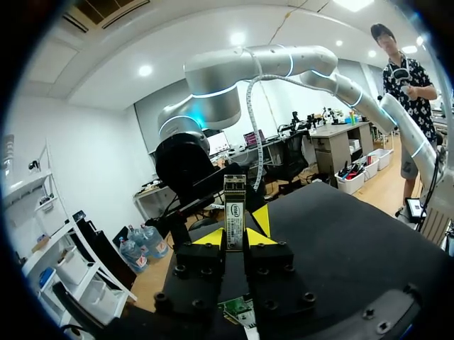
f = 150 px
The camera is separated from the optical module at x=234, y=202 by 113mm.
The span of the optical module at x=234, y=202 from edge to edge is 14mm.
